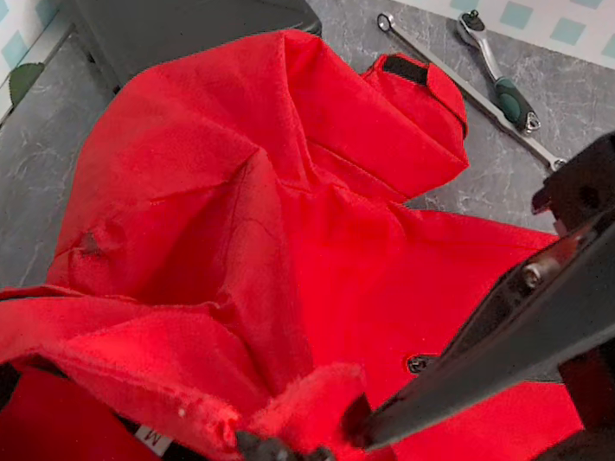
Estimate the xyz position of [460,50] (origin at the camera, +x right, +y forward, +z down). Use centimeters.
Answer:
(16.1, 61.1, -17.6)

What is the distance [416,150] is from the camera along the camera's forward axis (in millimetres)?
492

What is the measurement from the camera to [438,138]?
51.1 cm

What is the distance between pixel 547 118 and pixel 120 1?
1.364 ft

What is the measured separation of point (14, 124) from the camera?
0.52 meters

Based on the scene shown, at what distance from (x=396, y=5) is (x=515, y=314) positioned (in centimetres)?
57.4

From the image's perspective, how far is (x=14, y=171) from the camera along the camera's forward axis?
1.617ft

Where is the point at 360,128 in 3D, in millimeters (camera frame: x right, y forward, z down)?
(45, 490, -80)

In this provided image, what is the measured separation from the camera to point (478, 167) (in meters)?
0.54

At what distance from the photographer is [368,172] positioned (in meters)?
0.50

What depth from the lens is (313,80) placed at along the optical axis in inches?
19.21

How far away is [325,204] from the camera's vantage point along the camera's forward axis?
454 mm

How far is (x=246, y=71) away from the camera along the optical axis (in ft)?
1.37

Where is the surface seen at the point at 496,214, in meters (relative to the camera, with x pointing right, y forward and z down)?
(0.169, 0.517, -0.013)
